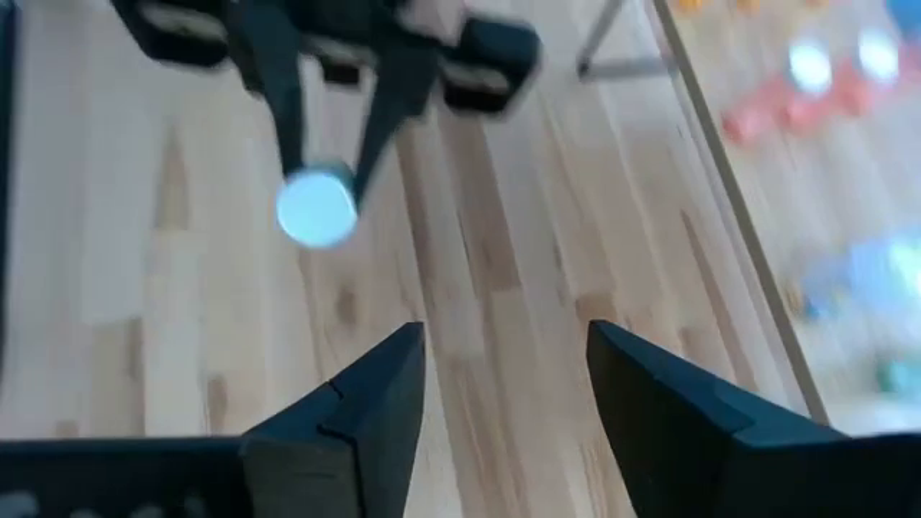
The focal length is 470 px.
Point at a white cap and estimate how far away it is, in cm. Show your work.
Pixel: (314, 203)
Edges: (306, 167), (325, 247)
Size in pixels = sqrt((325 - 306)**2 + (247 - 167)**2) = 82 px
Real size ~ 2.9 cm
Distance = focal length * real size / size in pixels = 470 * 2.9 / 82 = 16.6 cm
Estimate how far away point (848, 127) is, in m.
0.334
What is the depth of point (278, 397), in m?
0.361
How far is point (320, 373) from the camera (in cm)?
37.0
